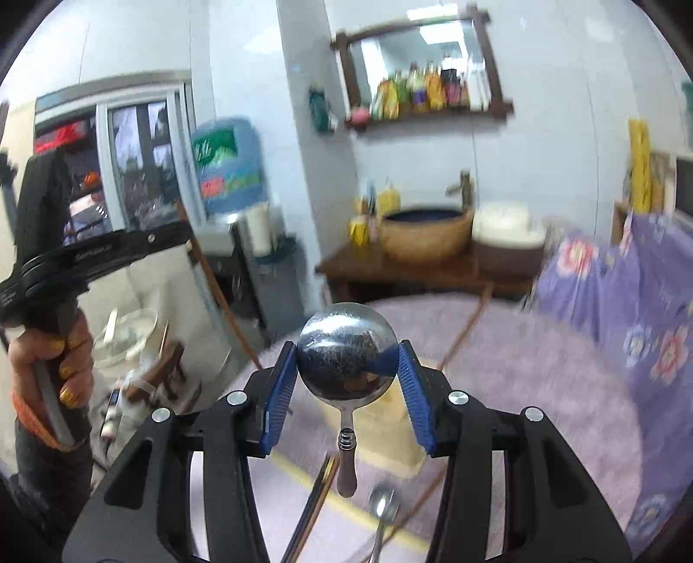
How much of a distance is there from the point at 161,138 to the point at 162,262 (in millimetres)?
595

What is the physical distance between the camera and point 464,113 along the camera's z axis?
0.840 m

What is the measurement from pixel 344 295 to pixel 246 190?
22.55 inches

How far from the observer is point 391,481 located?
0.912 ft

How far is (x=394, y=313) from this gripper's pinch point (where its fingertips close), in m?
0.536

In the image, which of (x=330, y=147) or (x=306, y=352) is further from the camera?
(x=330, y=147)

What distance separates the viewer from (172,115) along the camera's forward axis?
85.7 centimetres

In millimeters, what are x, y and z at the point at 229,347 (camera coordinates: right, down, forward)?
(-619, 356, 1271)

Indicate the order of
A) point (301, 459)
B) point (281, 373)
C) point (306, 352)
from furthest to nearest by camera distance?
point (301, 459) → point (306, 352) → point (281, 373)

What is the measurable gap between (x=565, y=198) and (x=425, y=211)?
65.7 cm

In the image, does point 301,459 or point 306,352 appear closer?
point 306,352

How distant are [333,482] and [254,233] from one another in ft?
2.709

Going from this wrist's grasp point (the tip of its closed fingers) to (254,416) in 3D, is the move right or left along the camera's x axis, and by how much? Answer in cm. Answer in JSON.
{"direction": "left", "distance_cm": 3.0}

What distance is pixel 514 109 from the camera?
77.4 cm

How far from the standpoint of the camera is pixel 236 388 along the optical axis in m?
0.481

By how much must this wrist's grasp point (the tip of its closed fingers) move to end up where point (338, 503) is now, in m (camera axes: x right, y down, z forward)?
(-0.014, 0.257, 0.129)

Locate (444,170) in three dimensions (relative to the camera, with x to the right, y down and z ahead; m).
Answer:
(0.430, -0.485, 1.065)

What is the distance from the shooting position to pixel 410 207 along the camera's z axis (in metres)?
1.116

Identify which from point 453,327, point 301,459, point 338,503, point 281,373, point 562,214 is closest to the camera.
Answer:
point 281,373

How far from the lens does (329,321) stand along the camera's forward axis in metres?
0.119

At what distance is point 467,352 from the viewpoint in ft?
1.562

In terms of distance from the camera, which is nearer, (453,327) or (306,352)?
(306,352)

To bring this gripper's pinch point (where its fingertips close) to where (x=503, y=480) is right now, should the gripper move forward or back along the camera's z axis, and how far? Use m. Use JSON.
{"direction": "forward", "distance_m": 0.099}

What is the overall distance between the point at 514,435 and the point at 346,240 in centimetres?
121.9

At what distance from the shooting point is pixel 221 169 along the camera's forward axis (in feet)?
2.811

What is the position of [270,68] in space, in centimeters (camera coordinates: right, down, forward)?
(-30.9, -84.8, 79.0)

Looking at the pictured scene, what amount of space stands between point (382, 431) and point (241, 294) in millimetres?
924
